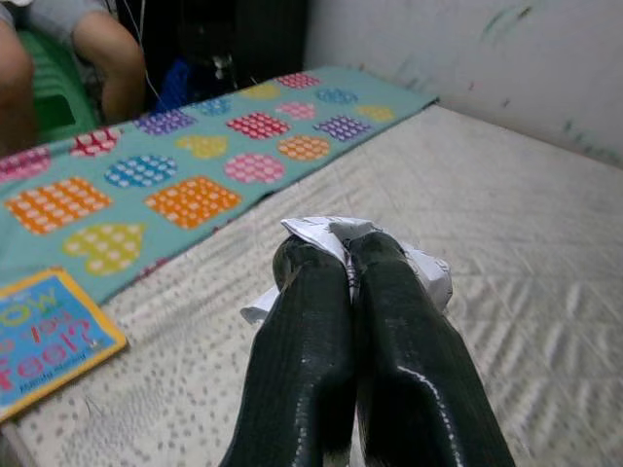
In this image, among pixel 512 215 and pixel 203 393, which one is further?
pixel 512 215

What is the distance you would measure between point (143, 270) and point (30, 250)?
7.09 inches

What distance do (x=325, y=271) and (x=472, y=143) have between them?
1147mm

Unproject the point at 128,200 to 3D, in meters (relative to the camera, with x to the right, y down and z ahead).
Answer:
(-0.337, -0.057, 0.737)

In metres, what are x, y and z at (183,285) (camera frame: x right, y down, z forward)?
(-0.188, 0.080, 0.592)

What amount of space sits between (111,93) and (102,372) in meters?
0.910

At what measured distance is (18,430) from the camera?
0.418 m

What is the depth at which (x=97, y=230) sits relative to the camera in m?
0.666

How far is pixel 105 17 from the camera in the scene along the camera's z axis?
1037 mm

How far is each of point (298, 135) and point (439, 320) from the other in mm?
984

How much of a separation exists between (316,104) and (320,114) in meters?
0.071

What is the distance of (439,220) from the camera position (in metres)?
0.792

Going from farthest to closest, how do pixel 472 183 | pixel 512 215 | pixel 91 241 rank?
1. pixel 472 183
2. pixel 512 215
3. pixel 91 241

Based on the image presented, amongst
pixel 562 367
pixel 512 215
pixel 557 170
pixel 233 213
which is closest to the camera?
pixel 562 367

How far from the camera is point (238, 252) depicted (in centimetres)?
65.9

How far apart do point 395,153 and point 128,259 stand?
672 millimetres

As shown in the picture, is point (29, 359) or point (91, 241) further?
point (91, 241)

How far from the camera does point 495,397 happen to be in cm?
49.9

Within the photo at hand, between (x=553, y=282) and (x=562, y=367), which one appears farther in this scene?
(x=553, y=282)

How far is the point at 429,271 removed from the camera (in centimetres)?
10.4

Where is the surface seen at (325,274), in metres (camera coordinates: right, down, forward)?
(0.003, 0.008, 0.073)

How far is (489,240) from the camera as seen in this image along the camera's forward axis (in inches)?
29.67

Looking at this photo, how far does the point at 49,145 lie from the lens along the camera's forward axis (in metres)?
0.821
